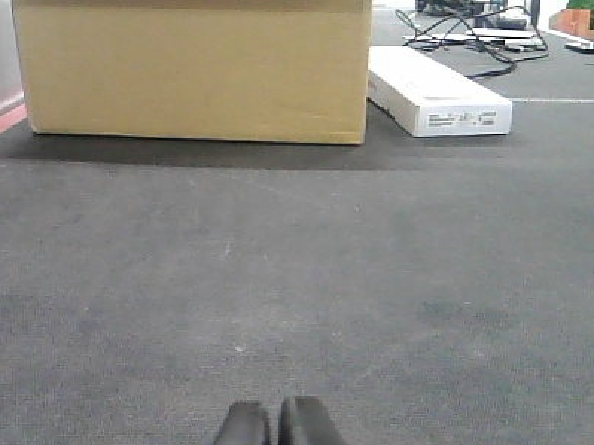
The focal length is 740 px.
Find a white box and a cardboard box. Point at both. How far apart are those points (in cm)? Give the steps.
White box: at (436, 97), depth ≈ 106.6 cm
Cardboard box: at (192, 45), depth ≈ 94.8 cm
Gap in the image plane ≈ 34.0 cm
Depth gap = 106.6 - 94.8 = 11.8 cm
Distance = √(gap in the image plane² + depth gap²) = √(34.0² + 11.8²) = 36.0 cm
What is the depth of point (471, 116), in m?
1.038
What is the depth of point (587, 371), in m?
0.469
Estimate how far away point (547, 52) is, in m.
1.861
